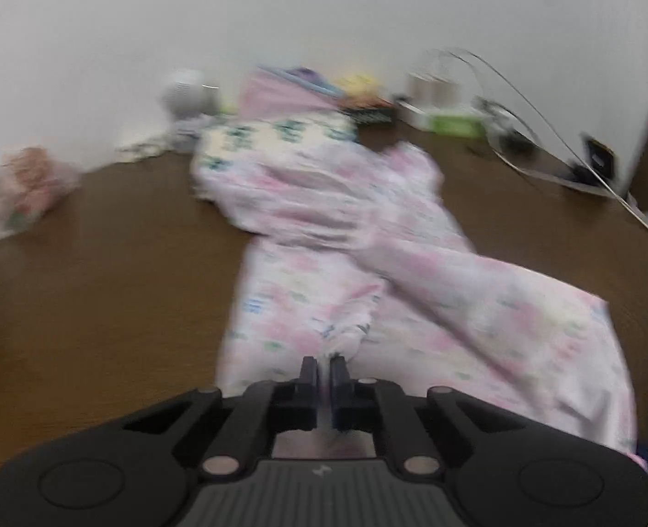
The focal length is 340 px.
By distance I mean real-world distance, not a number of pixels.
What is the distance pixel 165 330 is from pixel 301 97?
1.224 feet

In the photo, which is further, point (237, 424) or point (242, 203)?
point (242, 203)

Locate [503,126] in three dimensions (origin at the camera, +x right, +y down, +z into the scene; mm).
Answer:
(291, -227, 468)

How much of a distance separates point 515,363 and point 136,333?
22.6 centimetres

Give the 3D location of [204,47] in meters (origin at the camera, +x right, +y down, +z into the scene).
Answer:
(-0.195, -0.361, 0.455)

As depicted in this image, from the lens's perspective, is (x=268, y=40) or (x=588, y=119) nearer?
(x=268, y=40)

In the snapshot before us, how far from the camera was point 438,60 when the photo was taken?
536mm

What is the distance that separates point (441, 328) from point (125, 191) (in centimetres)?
40.5

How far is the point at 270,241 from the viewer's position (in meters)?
0.256

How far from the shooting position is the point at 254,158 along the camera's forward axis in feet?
0.999

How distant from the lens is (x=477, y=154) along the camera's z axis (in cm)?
40.8

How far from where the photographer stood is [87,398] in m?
0.158

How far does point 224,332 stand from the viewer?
0.650ft

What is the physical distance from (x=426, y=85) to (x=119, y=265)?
505mm

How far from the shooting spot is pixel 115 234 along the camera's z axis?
30.2 centimetres

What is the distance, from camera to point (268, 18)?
0.449 m

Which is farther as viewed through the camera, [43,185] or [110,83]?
[110,83]

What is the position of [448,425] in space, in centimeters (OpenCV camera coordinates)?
(3.0, 3.9, 7.2)

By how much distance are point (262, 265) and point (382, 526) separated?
0.207 m

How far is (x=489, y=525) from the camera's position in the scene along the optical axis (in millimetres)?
35

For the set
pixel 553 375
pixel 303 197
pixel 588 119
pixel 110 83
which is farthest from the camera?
pixel 588 119

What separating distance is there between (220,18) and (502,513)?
62.4 centimetres

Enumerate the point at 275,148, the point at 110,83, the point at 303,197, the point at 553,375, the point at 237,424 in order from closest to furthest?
the point at 237,424 → the point at 553,375 → the point at 303,197 → the point at 275,148 → the point at 110,83
